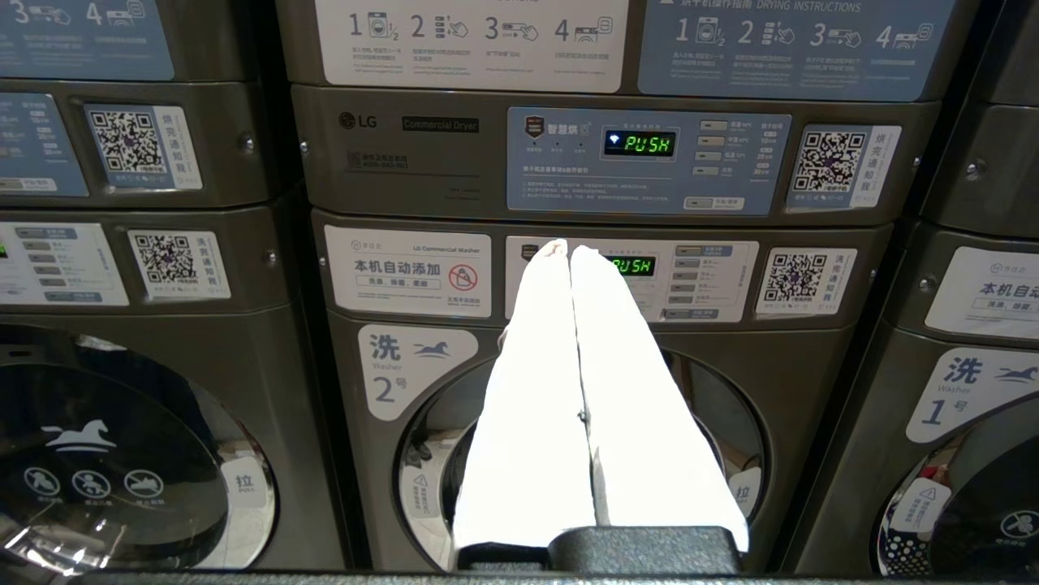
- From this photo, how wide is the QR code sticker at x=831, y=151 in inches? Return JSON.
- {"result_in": 2.5}
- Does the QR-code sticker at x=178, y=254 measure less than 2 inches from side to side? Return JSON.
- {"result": false}
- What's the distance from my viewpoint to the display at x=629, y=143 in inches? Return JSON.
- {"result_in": 21.2}
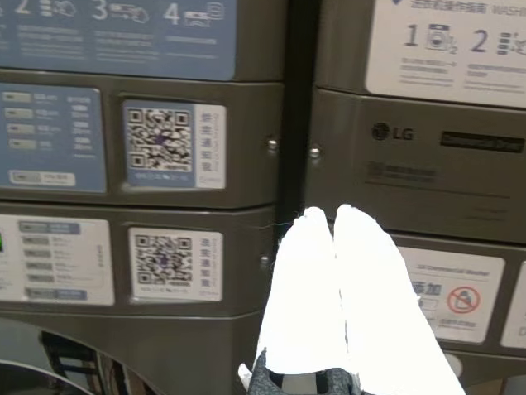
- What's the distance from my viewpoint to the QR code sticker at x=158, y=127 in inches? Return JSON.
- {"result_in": 21.0}
